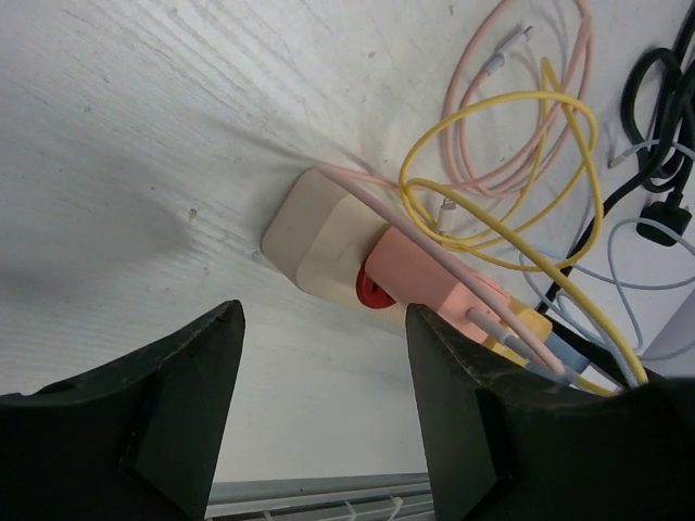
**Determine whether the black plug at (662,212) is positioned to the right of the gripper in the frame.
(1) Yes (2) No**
(1) Yes

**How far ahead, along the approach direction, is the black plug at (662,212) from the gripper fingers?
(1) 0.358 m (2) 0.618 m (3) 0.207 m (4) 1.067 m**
(3) 0.207 m

